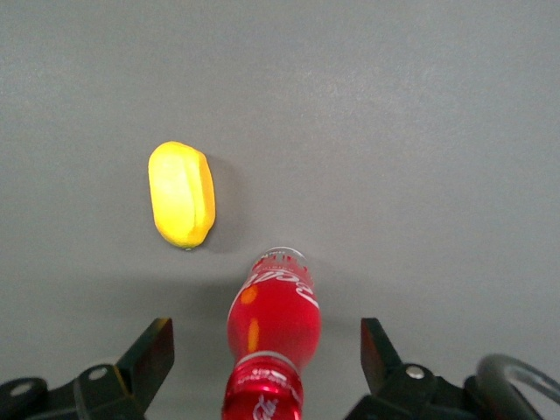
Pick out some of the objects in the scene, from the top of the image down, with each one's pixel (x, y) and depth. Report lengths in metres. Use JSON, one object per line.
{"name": "yellow soap bar", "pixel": [181, 186], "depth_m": 0.234}
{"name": "red coca-cola bottle", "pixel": [274, 321], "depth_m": 0.144}

